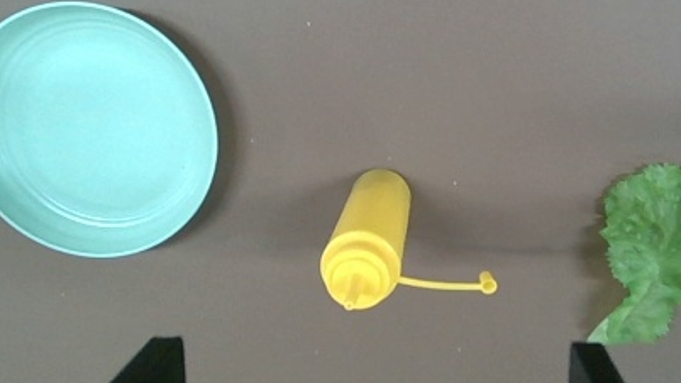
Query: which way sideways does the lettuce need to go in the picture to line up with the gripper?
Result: left
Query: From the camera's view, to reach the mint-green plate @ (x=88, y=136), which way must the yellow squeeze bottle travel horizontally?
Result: left
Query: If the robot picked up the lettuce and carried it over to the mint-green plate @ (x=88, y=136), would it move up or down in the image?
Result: up
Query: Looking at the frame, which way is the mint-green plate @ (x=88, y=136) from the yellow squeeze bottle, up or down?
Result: up
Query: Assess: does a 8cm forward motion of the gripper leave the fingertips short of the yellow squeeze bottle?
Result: Yes.
